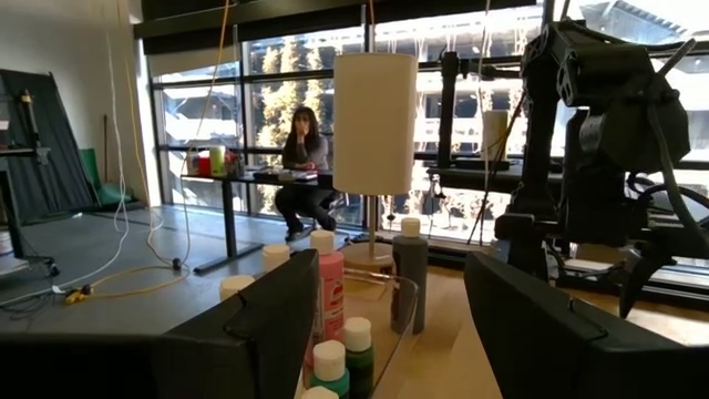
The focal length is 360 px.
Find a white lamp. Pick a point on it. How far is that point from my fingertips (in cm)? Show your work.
Where the fingertips would meet: at (391, 265), depth ≈ 11.0 cm
White lamp: at (374, 75), depth ≈ 60.7 cm
Forward = object depth - fingertip depth = 60.7 - 11.0 = 49.7 cm
Right of the fingertips ≈ 1.9 cm
Down from the fingertips ≈ -23.4 cm
Total distance = √(forward² + right² + down²) = √(49.7² + 1.9² + (-23.4)²) = 55.0 cm
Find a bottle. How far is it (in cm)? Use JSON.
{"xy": [410, 249], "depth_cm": 48.5}
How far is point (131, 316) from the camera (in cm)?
212.9
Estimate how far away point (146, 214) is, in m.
4.493
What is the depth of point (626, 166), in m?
0.298
